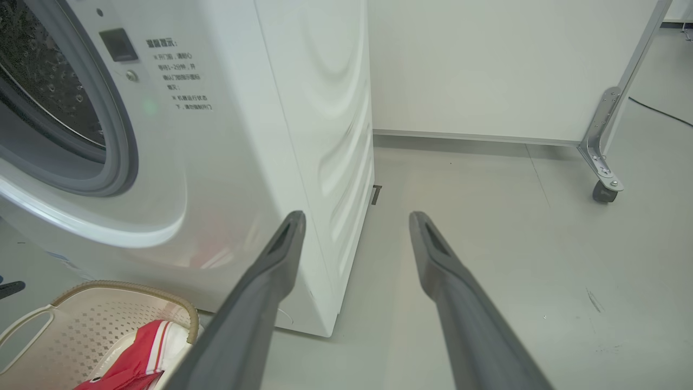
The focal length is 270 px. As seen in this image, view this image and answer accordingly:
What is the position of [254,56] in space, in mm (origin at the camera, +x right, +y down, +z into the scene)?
(-64, -113, 191)

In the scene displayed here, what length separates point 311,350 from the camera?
0.48m

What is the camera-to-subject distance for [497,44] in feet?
2.06

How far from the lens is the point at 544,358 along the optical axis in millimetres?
422

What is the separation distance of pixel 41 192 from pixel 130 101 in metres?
0.32

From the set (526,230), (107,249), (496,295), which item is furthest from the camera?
(526,230)

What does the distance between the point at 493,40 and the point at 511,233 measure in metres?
0.47

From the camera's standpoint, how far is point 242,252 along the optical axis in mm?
316

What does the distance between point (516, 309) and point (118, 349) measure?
2.534ft

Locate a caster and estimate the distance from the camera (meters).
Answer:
(604, 193), 0.635 meters

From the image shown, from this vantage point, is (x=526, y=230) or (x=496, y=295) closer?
(x=496, y=295)

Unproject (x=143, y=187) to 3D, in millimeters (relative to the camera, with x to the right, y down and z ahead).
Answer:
(-233, -30, 307)

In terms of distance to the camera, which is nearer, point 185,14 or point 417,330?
point 185,14

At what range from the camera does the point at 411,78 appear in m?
0.73

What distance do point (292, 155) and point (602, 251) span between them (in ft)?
2.32

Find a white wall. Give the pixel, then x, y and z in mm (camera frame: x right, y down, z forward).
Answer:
(488, 65), at (372, -375, 664)

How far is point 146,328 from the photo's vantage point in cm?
43.0

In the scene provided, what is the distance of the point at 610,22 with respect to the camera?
53.8 centimetres

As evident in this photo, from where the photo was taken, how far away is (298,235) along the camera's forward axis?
100 mm
